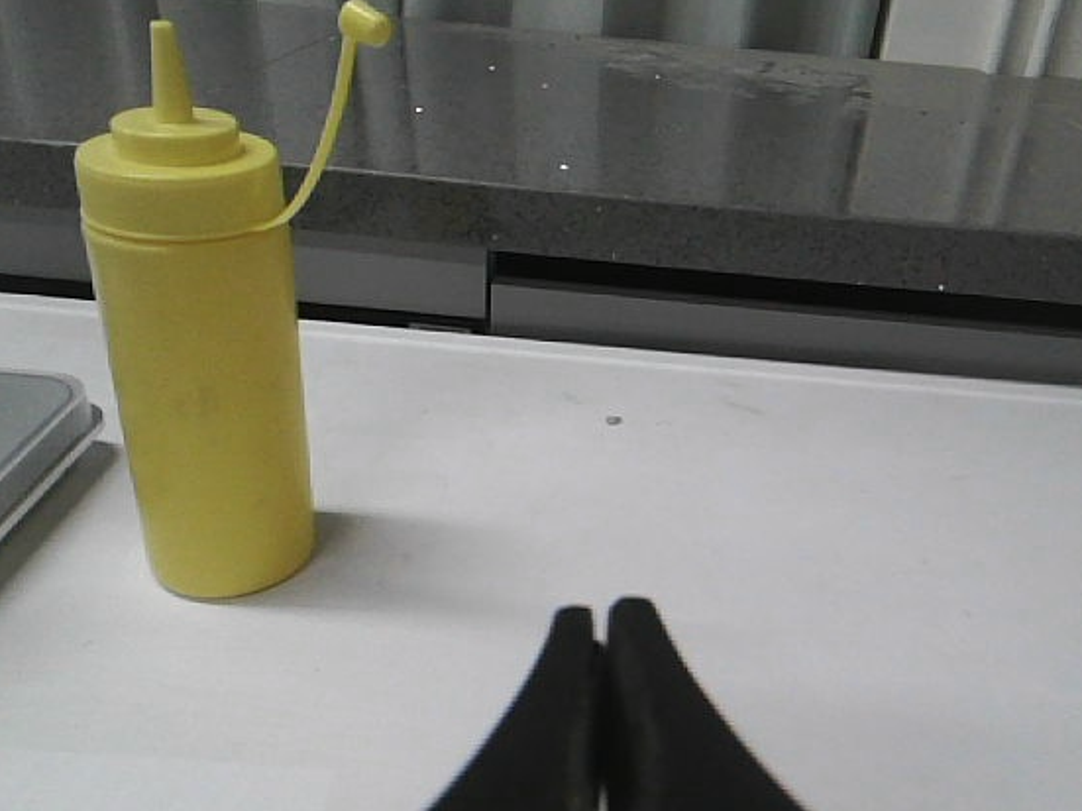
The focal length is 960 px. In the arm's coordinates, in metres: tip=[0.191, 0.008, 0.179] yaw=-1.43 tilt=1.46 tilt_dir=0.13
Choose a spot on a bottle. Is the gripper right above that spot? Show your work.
Bottle: pixel (187, 215)
Spot straight below the gripper: below the image
Offset right in the image ≈ -0.131 m
Offset up in the image ≈ 0.201 m
Image right, in the arm's axes = (cos(yaw), sin(yaw)) = (cos(-1.43), sin(-1.43)) = (0.140, -0.990)
Image up, in the arm's axes = (-sin(yaw), cos(yaw)) = (0.990, 0.140)
Move = offset right · image right + offset up · image up = -0.131 · (0.140, -0.990) + 0.201 · (0.990, 0.140) = (0.181, 0.158) m
New position = tip + move = (0.191, 0.008) + (0.181, 0.158) = (0.372, 0.166) m
Length of the move = √(0.181² + 0.158²) = 0.240 m
Lined up (within 0.02 m)? 0.240 ≥ 0.02, so no
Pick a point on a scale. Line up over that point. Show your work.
Scale: pixel (40, 421)
Spot straight below the gripper: below the image
Offset right in the image ≈ -0.230 m
Offset up in the image ≈ 0.264 m
Image right, in the arm's axes = (cos(yaw), sin(yaw)) = (cos(-1.43), sin(-1.43)) = (0.140, -0.990)
Image up, in the arm's axes = (-sin(yaw), cos(yaw)) = (0.990, 0.140)
Move = offset right · image right + offset up · image up = -0.230 · (0.140, -0.990) + 0.264 · (0.990, 0.140) = (0.229, 0.265) m
New position = tip + move = (0.191, 0.008) + (0.229, 0.265) = (0.420, 0.273) m
Length of the move = √(0.229² + 0.265²) = 0.350 m
Lined up before moving (within 0.02 m)? 0.350 ≥ 0.02, so no
